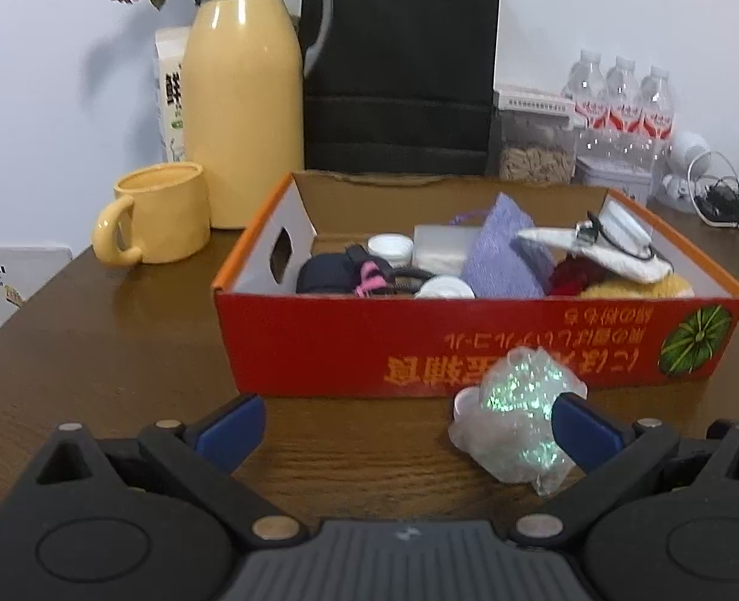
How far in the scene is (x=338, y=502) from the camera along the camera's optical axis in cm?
19.6

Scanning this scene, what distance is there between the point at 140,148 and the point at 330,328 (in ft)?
2.22

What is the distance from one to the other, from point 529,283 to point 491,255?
0.114 feet

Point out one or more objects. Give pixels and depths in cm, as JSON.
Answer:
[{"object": "wooden table", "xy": [110, 353], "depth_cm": 28.8}, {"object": "purple cloth", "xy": [506, 256], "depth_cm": 32.2}]

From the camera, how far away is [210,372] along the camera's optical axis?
275 millimetres

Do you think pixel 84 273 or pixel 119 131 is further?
pixel 119 131

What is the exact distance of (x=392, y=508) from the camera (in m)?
0.19

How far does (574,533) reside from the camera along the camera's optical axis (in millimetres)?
57

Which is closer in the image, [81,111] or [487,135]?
[487,135]

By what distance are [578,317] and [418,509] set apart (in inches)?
5.03

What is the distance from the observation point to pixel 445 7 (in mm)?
466

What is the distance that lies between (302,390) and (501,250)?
17.7cm

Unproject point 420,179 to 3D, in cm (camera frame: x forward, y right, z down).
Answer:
(41.3, 4.7, -11.4)

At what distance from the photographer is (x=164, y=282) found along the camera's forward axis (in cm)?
37.6

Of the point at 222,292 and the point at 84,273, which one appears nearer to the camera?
the point at 222,292

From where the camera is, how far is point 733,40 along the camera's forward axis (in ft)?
1.61

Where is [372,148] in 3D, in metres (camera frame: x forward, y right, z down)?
(0.566, 0.002, -0.198)

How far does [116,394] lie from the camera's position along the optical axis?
0.25 meters
